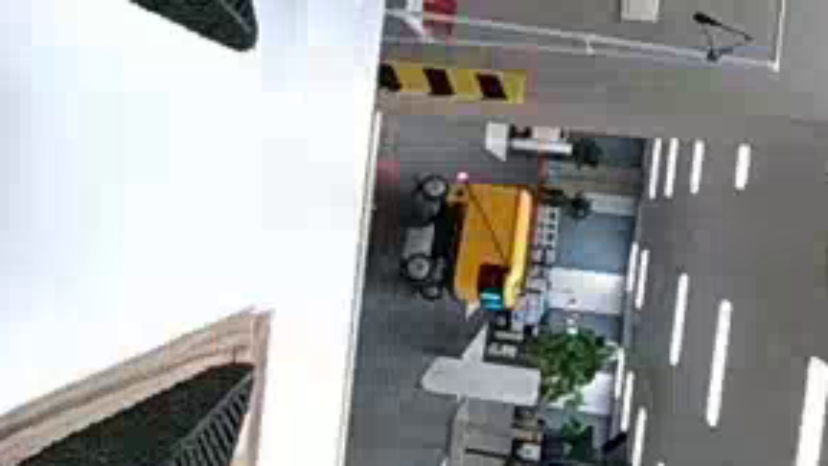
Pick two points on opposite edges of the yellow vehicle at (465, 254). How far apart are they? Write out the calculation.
True span ≈ 73.1 cm
Edge pixels: (460, 299), (475, 185)
Span in the image = √((475 - 460)² + (299 - 185)²) = 115 px
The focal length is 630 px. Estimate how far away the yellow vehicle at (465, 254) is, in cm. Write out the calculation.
Distance = focal length · true span / span in the image = 630 · 73.1 / 115 = 400.5 cm
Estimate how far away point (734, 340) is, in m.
5.964
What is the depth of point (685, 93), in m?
2.063
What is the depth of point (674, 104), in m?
2.073
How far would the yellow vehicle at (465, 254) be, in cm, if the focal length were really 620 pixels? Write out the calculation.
Distance = focal length · true span / span in the image = 620 · 73.1 / 115 = 394.1 cm
